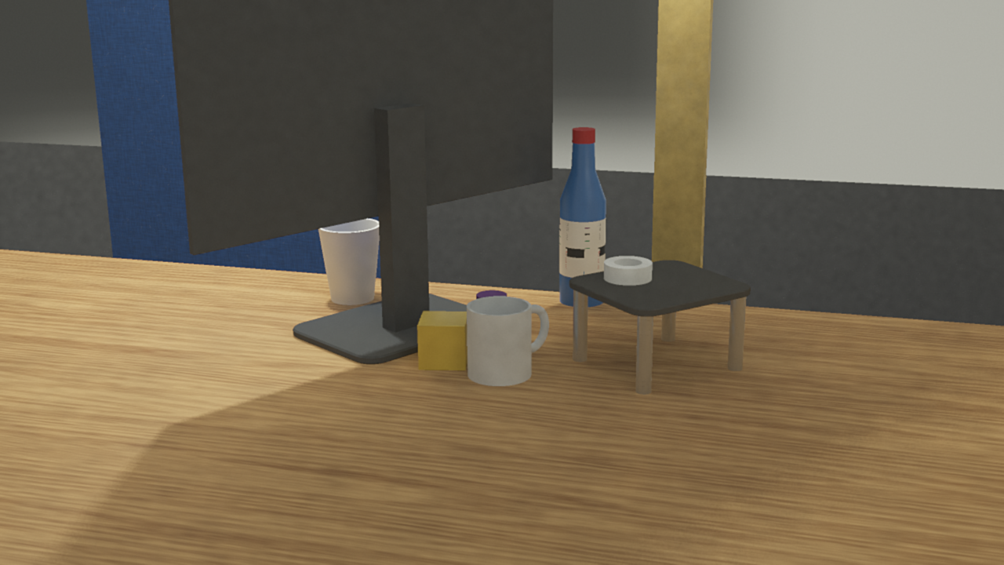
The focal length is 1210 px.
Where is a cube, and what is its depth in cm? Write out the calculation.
Position in the image: (442, 340)
Edge pixels: (442, 311), (442, 369)
Size in the image = 369 - 311 = 58 px
Real size: about 6.7 cm
Distance = focal length * real size / size in the image = 1210 * 6.7 / 58 = 139.8 cm
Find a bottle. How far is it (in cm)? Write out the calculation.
Position in the image: (581, 217)
Edge pixels: (560, 216), (604, 217)
Size in the image = sqrt((604 - 560)^2 + (217 - 216)^2) = 44 px
Real size: about 5.8 cm
Distance = focal length * real size / size in the image = 1210 * 5.8 / 44 = 159.5 cm
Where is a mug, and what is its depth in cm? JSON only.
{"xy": [502, 340], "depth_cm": 130.4}
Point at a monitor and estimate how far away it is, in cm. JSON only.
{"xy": [358, 131], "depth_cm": 139.7}
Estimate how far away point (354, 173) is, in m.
1.41
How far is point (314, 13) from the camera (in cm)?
132.4
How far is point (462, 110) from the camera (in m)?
1.50
